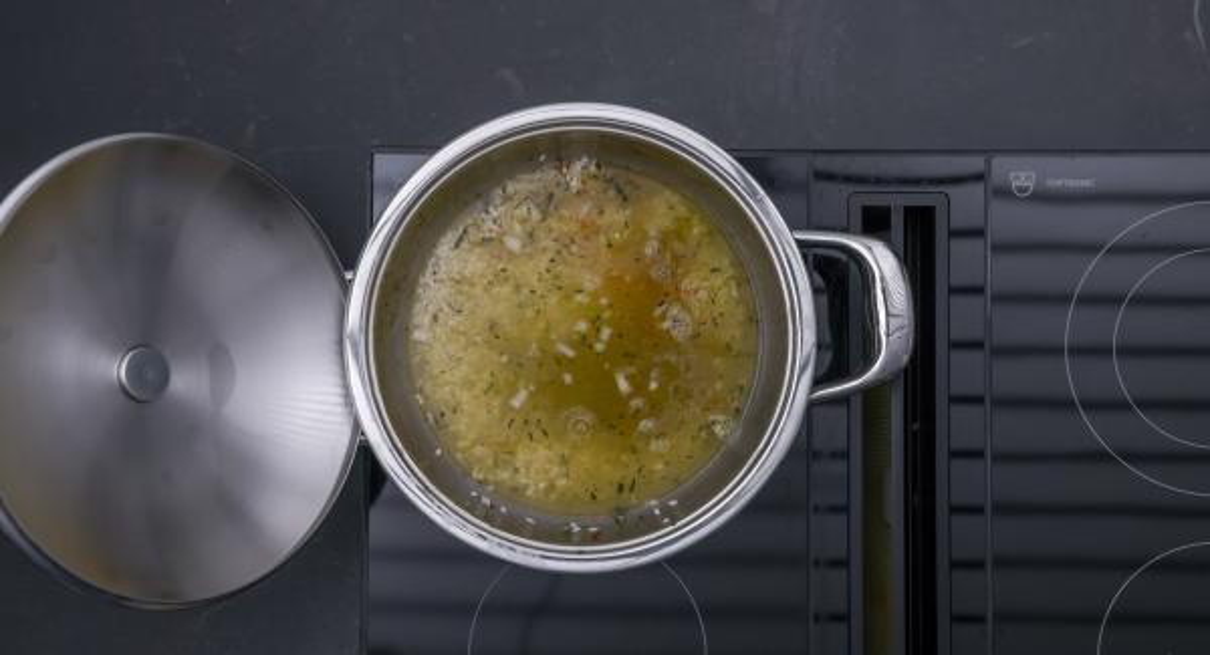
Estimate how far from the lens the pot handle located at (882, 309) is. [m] Approximately 0.812 m
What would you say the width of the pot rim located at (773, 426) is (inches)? Approximately 10.2 in
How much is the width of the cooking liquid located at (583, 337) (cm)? Approximately 20.7 cm
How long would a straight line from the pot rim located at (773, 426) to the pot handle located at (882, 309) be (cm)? Approximately 9.1 cm
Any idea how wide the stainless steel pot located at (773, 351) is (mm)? Approximately 263 mm
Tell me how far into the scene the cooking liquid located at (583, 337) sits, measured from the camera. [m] Approximately 0.850 m
